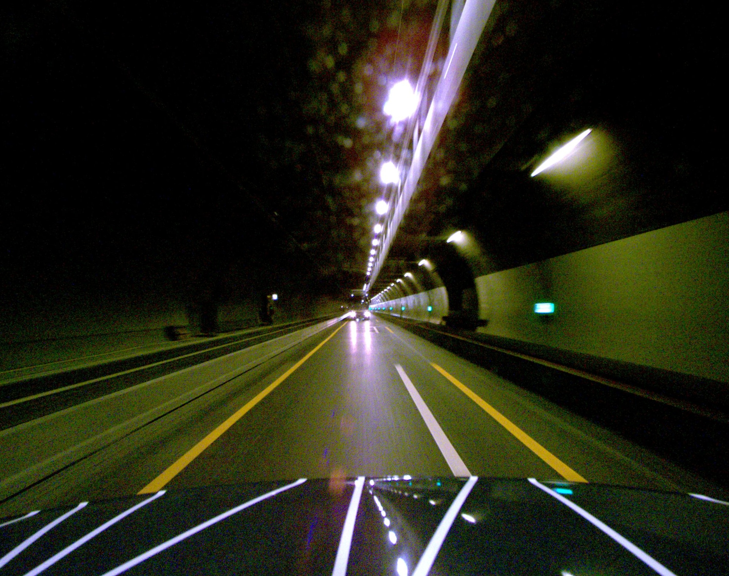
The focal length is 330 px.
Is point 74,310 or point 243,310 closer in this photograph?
point 74,310

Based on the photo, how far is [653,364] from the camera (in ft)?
23.5

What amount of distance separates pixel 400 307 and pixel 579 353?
47524mm

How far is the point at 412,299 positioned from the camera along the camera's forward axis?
4227cm

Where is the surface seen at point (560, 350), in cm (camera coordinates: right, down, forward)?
(626, 201, 1056)

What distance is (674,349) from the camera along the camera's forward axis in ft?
22.3

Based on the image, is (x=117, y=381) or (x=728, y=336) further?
(x=117, y=381)

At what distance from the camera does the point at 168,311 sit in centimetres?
1759

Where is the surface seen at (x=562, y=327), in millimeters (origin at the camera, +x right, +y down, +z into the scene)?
(6417, 1291, 10756)

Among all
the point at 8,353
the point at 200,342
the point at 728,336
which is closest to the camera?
the point at 728,336

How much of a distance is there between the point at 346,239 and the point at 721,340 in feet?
91.0

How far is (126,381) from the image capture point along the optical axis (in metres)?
8.23

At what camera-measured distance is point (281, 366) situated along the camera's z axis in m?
9.64

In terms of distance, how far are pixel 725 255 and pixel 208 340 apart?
20026 mm

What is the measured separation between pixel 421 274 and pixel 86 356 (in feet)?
78.9

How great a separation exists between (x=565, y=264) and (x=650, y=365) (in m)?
4.02

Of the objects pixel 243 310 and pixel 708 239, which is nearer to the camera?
pixel 708 239

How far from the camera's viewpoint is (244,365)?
321 inches

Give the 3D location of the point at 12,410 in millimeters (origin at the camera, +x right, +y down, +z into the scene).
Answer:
(-6394, 2224, 5868)

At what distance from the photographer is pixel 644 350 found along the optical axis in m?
7.51

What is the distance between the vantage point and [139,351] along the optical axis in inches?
541

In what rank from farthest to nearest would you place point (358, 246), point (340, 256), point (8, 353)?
point (340, 256) > point (358, 246) > point (8, 353)

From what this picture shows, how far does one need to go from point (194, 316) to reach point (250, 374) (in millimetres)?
13875
